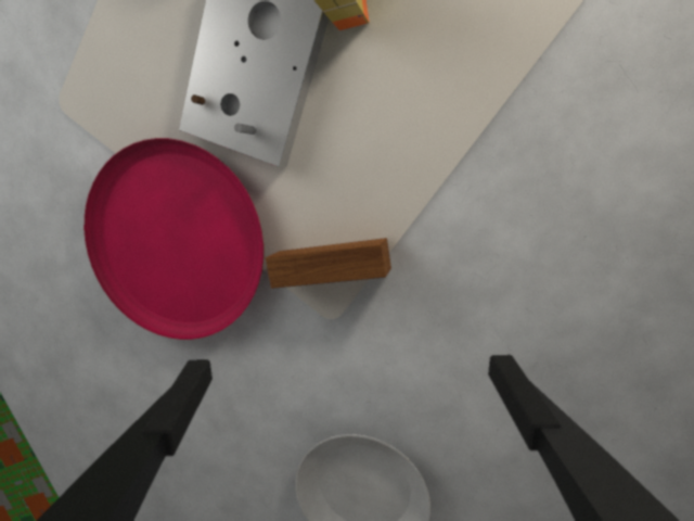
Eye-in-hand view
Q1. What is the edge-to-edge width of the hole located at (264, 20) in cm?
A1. 3

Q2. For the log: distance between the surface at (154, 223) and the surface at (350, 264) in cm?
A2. 25

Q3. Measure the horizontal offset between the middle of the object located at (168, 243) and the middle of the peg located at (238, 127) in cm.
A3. 16

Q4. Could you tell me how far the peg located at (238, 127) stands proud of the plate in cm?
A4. 3

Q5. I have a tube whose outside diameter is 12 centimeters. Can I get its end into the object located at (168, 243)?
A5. Yep

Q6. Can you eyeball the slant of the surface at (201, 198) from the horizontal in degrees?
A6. 0

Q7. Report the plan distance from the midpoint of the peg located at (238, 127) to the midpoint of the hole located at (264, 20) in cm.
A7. 10

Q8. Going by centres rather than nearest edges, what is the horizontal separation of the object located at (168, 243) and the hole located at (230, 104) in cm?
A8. 17

